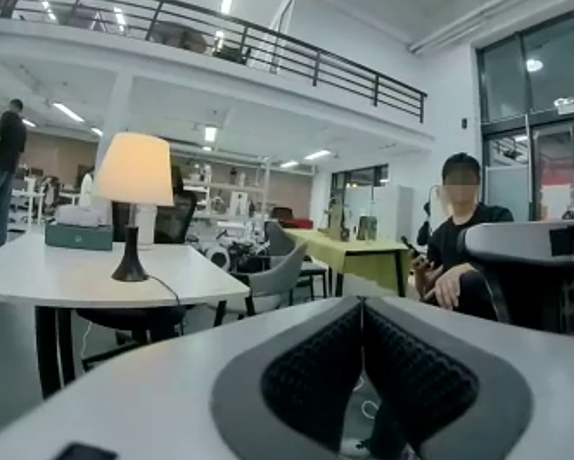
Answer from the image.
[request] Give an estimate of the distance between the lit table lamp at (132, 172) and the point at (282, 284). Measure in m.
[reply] 0.945
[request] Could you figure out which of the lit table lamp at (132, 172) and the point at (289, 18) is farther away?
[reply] point at (289, 18)
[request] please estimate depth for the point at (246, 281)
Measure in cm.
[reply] 129.7
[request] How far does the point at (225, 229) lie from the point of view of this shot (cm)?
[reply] 401.0
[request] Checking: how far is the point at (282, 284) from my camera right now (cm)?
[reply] 138.1
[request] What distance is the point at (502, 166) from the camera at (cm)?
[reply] 325.6
